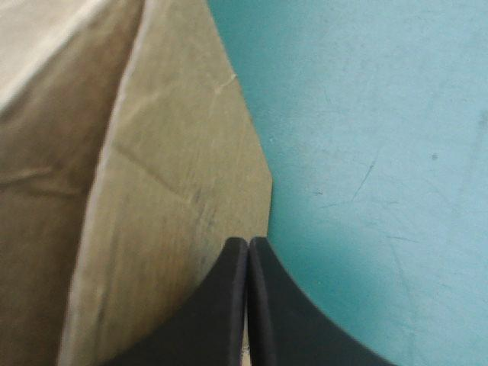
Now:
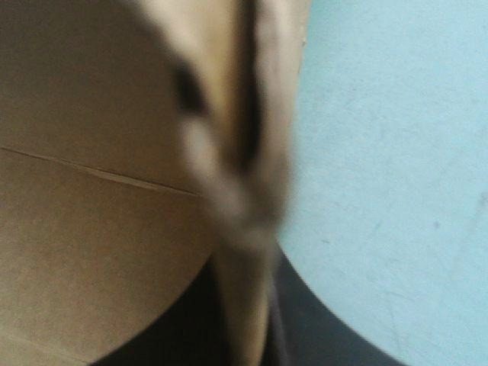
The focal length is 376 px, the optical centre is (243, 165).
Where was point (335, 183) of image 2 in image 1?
[319, 131]
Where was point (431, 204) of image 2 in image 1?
[427, 135]
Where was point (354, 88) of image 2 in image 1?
[327, 22]
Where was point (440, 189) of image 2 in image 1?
[434, 116]
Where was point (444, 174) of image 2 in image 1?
[437, 99]
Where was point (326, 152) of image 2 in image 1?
[305, 99]
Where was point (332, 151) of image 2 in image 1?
[311, 97]
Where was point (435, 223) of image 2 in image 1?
[433, 154]
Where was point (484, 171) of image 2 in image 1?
[483, 87]
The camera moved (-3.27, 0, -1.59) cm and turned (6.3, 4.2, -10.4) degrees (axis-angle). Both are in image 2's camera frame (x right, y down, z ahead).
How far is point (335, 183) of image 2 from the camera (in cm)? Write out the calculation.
In image 1: (319, 131)
Lens distortion: small
Without the rotation = (319, 131) rotated by (-6.3, -4.2, 10.4) degrees = (292, 184)
Disparity in x = 292 - 335 = -43 px
Pixels from centre = 292 - 243 = 49 px
Depth = (focal length * move right - pixels from centre * move ahead) / disparity = (376 * (-3.27) - 49 * (-1.59)) / (-43) = (-1229.52 - (-77.91)) / (-43) = -1151.61 / (-43) = 26.8 cm
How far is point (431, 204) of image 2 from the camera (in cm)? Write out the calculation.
In image 1: (427, 135)
Lens distortion: small
Without the rotation = (427, 135) rotated by (-6.3, -4.2, 10.4) degrees = (393, 207)
Disparity in x = 393 - 431 = -38 px
Pixels from centre = 393 - 243 = 150 px
Depth = (focal length * move right - pixels from centre * move ahead) / disparity = (376 * (-3.27) - 150 * (-1.59)) / (-38) = (-1229.52 - (-238.5)) / (-38) = -991.02 / (-38) = 26.1 cm
